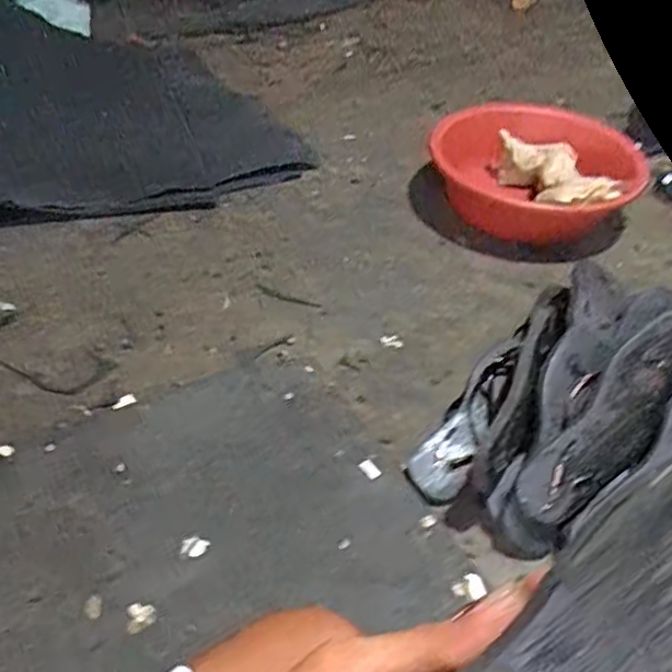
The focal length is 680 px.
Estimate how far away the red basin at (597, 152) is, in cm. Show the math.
Opposite edges: (430, 156), (650, 169)
Real span ≈ 38.5 cm
Span in pixels = √((650 - 430)² + (169 - 156)²) = 220 px
Distance from the camera = focal length · real span / span in pixels = 680 · 38.5 / 220 = 119.0 cm
